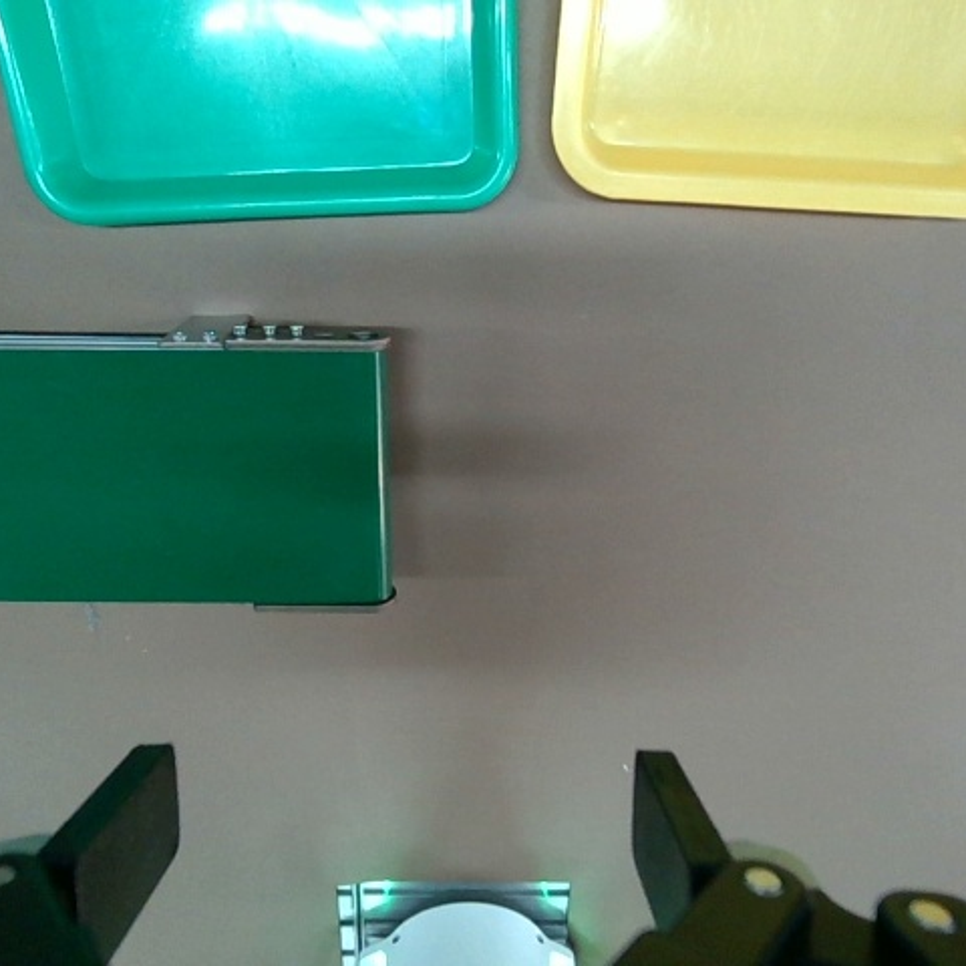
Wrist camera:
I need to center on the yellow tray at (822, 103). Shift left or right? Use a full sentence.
To center on the yellow tray at (822, 103), the arm must translate right.
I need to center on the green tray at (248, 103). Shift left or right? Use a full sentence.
To center on the green tray at (248, 103), the arm must translate left.
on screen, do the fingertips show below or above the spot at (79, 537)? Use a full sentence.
In the photo, the fingertips are below the spot at (79, 537).
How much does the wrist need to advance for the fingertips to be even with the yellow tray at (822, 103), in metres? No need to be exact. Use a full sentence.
Projected onto the approach axis, the distance from the fingertips to the yellow tray at (822, 103) comes to 0.27 metres.
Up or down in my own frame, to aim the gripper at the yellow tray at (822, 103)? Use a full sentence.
For pointing at the yellow tray at (822, 103), the required vertical shift in the gripper frame is up.
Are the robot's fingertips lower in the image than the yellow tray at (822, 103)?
Yes.
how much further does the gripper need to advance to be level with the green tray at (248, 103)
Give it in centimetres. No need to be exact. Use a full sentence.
Along where the gripper points, the separation between its tips and the green tray at (248, 103) is 27 centimetres.
